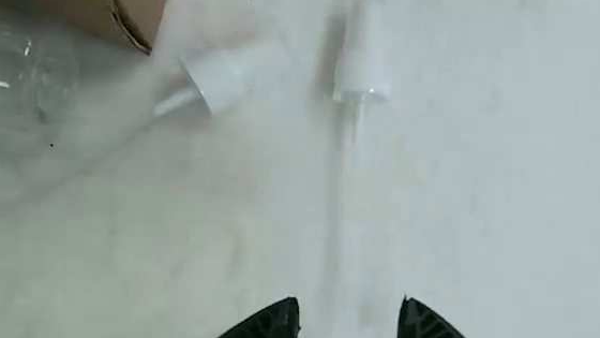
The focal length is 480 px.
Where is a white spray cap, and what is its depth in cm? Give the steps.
Position in the image: (224, 75)
Edges: (159, 103), (273, 58)
Apparent size = sqrt((273 - 159)^2 + (103 - 58)^2) = 123 px
Physical size ≈ 5.0 cm
Depth = focal length * physical size / apparent size = 480 * 5.0 / 123 = 19.5 cm
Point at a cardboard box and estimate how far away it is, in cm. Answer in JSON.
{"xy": [122, 11], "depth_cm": 15.6}
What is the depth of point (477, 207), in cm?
22.0
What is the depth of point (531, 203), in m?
0.224
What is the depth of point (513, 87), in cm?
22.1
